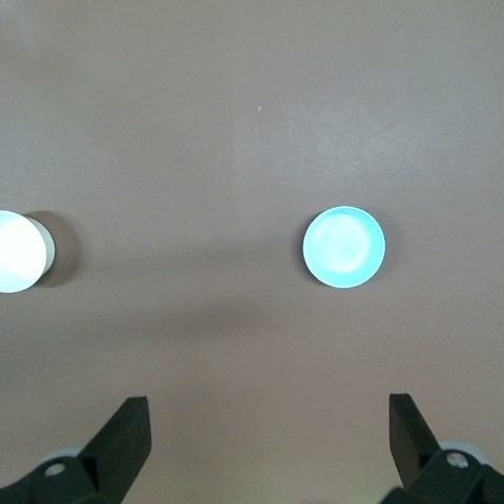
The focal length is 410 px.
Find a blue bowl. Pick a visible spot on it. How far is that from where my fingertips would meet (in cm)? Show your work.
Where the fingertips would meet: at (269, 401), depth ≈ 16.4 cm
Blue bowl: at (343, 240), depth ≈ 61.8 cm
Forward = object depth − fingertip depth = 61.8 − 16.4 = 45.4 cm
Right of the fingertips ≈ 8.2 cm
Down from the fingertips ≈ -7.9 cm
Straight-line distance = √(forward² + right² + down²) = √(45.4² + 8.2² + (-7.9)²) = 46.8 cm
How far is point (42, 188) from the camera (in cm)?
61.3
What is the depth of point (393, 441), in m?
0.145
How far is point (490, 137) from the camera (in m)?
0.607
